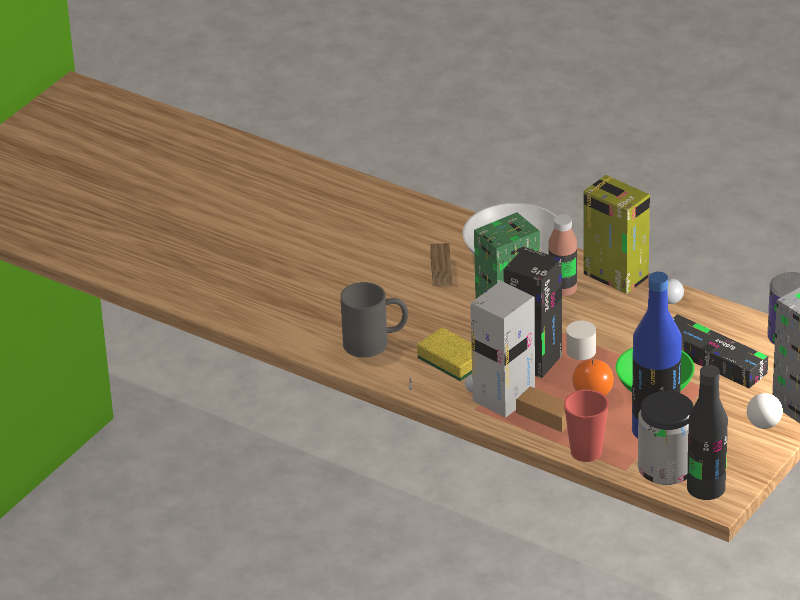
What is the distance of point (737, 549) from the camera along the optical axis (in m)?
6.167

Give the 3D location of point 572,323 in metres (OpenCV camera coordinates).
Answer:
(0.284, 0.039, 5.287)

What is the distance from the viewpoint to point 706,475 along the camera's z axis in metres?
4.958

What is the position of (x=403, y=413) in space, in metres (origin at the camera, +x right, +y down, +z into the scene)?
(0.006, 0.184, 5.219)

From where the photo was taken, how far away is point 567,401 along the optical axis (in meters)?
5.045

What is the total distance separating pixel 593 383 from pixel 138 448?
1.568 metres

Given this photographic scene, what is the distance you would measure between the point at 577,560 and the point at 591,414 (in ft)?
3.695

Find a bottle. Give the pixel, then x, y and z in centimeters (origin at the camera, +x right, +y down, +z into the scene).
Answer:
[655, 349], at (39.6, 7.7, 498.9)

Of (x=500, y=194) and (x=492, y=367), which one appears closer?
(x=492, y=367)

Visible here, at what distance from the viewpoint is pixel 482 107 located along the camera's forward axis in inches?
292.30

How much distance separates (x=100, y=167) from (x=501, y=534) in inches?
43.48

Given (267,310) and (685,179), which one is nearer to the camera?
(267,310)

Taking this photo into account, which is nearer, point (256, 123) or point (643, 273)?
point (643, 273)

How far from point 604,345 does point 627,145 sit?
202.3cm

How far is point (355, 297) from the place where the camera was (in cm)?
531.6

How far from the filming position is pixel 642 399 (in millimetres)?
5057

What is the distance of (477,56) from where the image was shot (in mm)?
7600

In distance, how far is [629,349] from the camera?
5.230 meters
